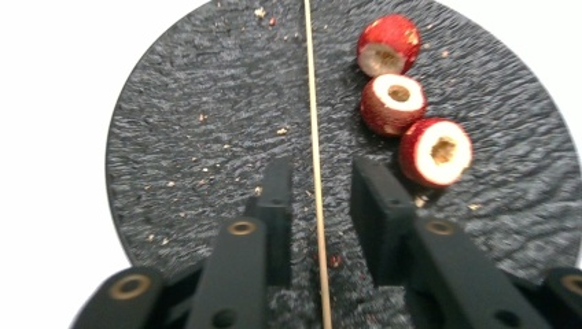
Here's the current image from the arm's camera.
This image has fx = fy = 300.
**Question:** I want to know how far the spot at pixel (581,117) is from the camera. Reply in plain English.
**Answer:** The estimated depth of the spot at pixel (581,117) from the camera is 0.173 metres.

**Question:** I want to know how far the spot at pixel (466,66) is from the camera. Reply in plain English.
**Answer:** The estimated depth of the spot at pixel (466,66) from the camera is 0.163 metres.

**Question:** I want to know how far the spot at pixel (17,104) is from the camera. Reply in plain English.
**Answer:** The estimated depth of the spot at pixel (17,104) from the camera is 0.156 metres.

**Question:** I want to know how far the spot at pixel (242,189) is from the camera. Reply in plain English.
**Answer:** The estimated depth of the spot at pixel (242,189) from the camera is 0.129 metres.

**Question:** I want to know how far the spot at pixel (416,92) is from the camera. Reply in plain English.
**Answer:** The estimated depth of the spot at pixel (416,92) from the camera is 0.137 metres.

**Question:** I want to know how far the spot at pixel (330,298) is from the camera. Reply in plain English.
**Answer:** The estimated depth of the spot at pixel (330,298) from the camera is 0.110 metres.

